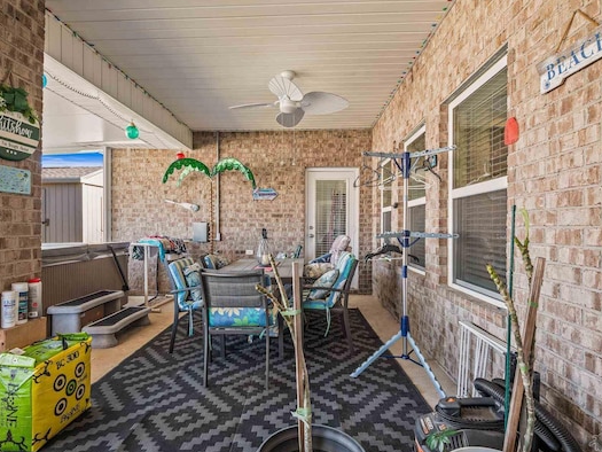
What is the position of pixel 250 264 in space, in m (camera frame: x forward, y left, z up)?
(4.39, 0.63, -0.48)

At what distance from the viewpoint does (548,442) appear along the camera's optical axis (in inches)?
52.0

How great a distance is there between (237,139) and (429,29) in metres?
3.86

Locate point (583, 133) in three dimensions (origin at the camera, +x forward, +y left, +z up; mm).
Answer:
(1470, -1129, 370)

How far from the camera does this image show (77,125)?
17.3 feet

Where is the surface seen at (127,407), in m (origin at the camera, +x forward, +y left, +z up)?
(2.34, 1.17, -1.23)

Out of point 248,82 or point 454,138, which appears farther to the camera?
point 248,82

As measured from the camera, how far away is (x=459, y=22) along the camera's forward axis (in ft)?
8.85

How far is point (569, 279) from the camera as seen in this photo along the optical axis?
1527 mm

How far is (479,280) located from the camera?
262 centimetres

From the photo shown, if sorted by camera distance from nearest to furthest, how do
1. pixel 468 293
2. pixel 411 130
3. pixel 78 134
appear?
pixel 468 293 < pixel 411 130 < pixel 78 134

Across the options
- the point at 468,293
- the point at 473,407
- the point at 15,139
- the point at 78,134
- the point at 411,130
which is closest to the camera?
the point at 473,407

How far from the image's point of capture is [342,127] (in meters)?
6.20

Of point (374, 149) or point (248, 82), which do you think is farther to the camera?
point (374, 149)

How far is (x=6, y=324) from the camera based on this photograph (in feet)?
6.41

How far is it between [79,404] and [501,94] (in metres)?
3.31

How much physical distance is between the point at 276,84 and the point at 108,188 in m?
4.46

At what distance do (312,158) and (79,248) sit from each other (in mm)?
3867

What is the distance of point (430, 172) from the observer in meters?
3.24

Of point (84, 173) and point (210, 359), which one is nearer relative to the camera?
point (210, 359)

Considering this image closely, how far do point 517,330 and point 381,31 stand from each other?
2976 millimetres

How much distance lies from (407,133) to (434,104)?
85 cm

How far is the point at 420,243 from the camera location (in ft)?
12.8
